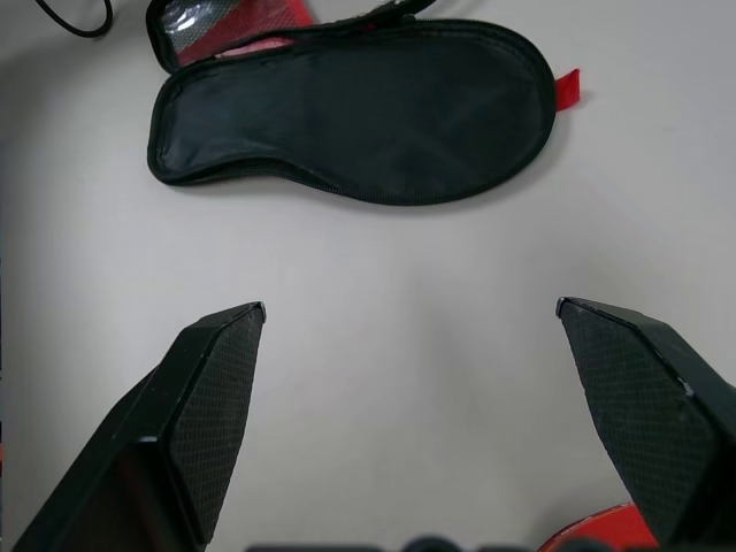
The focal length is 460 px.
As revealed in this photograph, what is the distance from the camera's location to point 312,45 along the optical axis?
0.315 meters

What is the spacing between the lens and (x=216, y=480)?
7.3cm

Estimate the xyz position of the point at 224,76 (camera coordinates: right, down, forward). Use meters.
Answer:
(-0.095, -0.137, 0.309)

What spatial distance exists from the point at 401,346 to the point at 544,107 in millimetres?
173

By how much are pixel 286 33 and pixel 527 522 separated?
1.073 feet

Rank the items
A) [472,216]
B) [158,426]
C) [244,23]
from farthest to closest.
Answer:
[244,23] > [472,216] > [158,426]

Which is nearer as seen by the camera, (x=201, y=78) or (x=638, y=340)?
(x=638, y=340)

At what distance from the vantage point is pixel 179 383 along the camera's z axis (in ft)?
0.216

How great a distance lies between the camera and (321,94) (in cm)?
29.3

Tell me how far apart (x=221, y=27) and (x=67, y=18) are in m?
0.145

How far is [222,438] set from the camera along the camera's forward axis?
7.6 centimetres

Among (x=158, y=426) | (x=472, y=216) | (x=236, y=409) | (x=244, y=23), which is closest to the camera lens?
(x=158, y=426)

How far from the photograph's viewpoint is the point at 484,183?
9.83 inches

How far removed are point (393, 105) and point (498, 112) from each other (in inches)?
2.51

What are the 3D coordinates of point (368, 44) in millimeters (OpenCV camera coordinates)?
(4, -159, 310)

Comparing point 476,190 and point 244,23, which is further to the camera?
point 244,23

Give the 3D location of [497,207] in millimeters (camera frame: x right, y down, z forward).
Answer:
(73, -37, 246)

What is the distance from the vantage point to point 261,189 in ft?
0.901

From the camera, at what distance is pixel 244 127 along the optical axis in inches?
11.16

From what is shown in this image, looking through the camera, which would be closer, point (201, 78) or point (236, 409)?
point (236, 409)

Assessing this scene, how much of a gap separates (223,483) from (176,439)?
0.022 metres

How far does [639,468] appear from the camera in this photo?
73 millimetres
